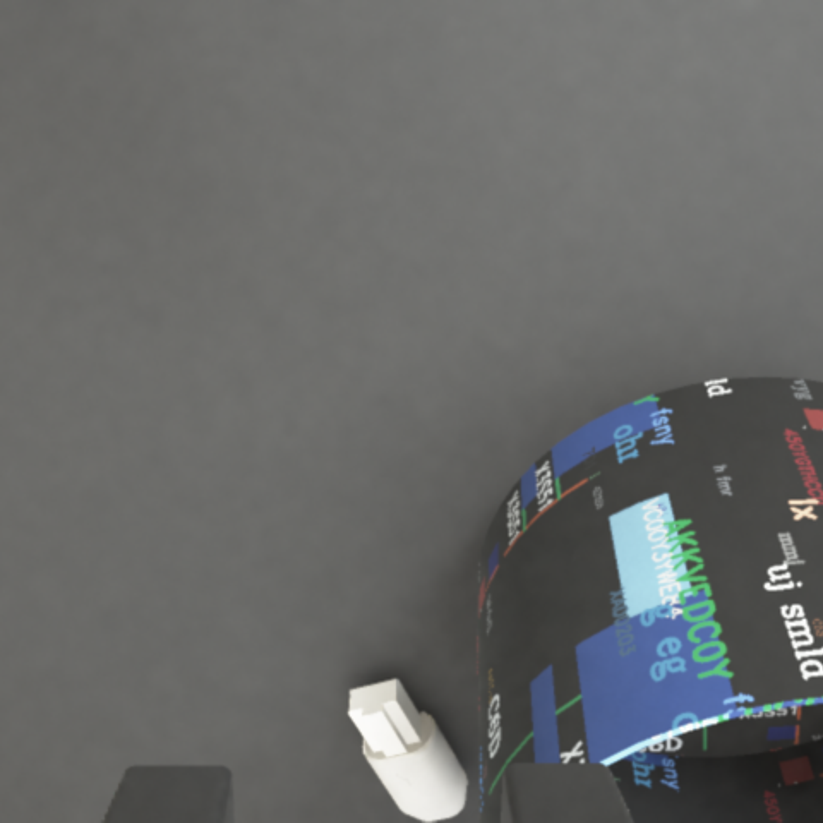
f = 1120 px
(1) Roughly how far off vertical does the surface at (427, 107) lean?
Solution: Roughly 90 degrees
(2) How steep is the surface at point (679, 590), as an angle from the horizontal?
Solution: Roughly 89 degrees
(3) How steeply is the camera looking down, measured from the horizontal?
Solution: Roughly 54 degrees
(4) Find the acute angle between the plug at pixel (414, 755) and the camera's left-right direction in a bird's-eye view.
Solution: Roughly 68 degrees
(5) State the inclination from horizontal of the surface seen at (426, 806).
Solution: Roughly 5 degrees
